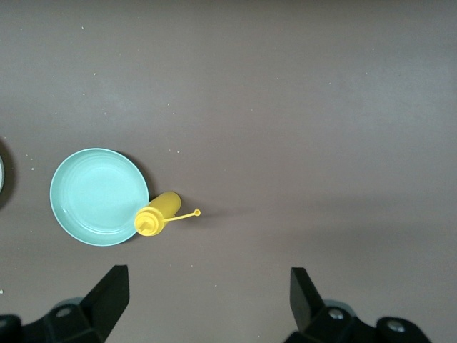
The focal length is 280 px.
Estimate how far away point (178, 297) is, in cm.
59.5
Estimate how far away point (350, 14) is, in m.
0.52
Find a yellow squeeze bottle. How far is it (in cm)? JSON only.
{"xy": [154, 216], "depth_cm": 41.9}
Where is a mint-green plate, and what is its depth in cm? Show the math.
Pixel: (98, 189)
Edges: (79, 239), (116, 152)
Apparent size = √((116 - 79)² + (239 - 152)²) = 95 px
True size ≈ 19.7 cm
Depth = focal length · true size / apparent size = 280 · 19.7 / 95 = 58.1 cm
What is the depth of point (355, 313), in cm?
59.1
